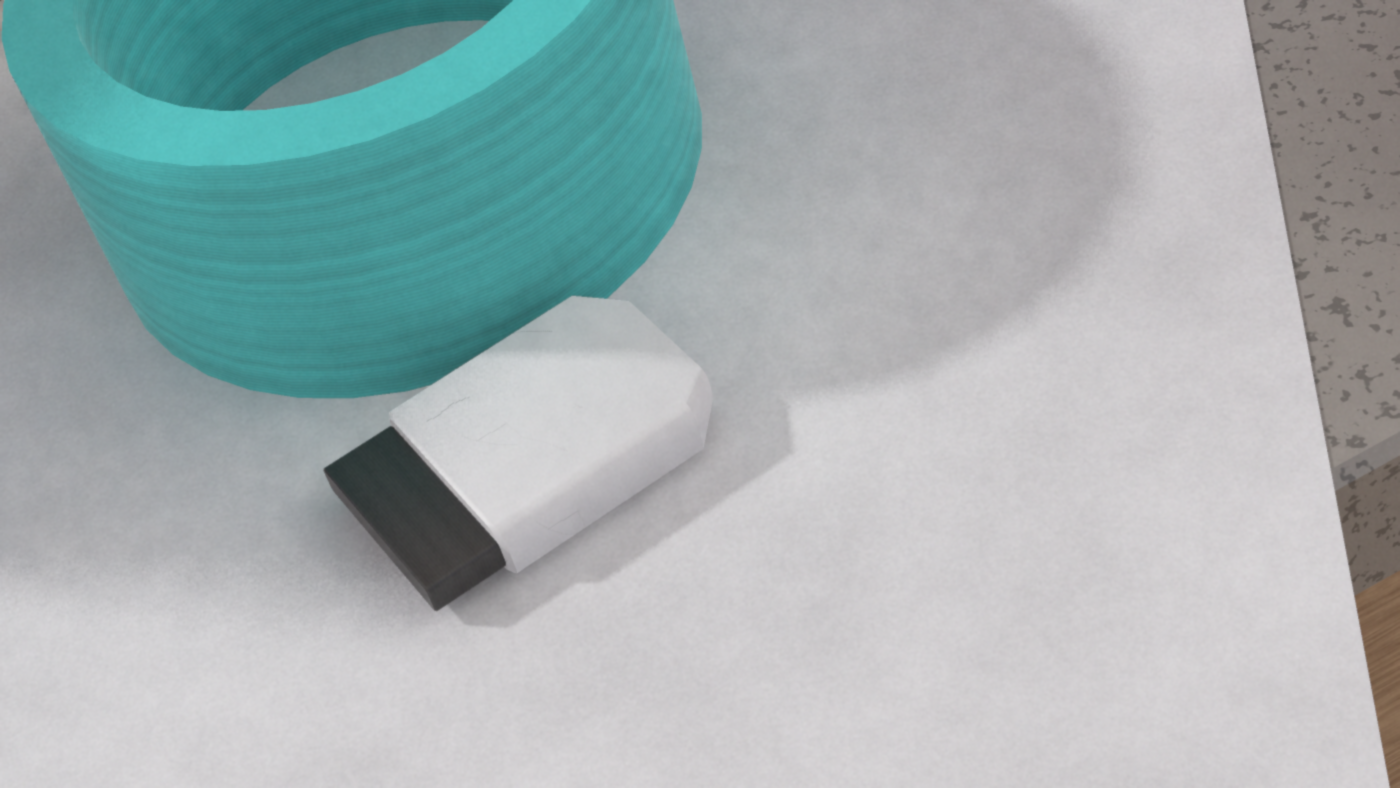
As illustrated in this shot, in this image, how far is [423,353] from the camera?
14.16 inches

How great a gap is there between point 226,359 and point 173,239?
0.026 m

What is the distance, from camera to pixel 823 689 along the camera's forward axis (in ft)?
1.032

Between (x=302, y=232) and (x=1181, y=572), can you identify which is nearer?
(x=1181, y=572)

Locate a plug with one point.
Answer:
(525,445)

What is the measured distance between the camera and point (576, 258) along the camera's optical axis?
14.21 inches

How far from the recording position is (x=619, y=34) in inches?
13.77

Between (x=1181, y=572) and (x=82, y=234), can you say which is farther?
(x=82, y=234)

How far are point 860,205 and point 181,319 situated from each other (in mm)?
104

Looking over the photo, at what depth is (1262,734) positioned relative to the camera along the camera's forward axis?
0.298 metres

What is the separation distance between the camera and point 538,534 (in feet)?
1.093

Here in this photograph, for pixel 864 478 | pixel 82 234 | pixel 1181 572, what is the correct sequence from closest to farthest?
pixel 1181 572, pixel 864 478, pixel 82 234

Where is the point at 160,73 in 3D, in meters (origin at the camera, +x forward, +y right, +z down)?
(0.396, -0.087, -0.052)

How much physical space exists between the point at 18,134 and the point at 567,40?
0.432 feet

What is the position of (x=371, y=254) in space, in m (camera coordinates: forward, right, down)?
(0.344, -0.046, -0.020)

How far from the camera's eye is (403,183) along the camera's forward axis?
0.336m

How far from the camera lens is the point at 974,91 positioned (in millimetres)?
385

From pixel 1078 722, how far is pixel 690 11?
15.9 centimetres
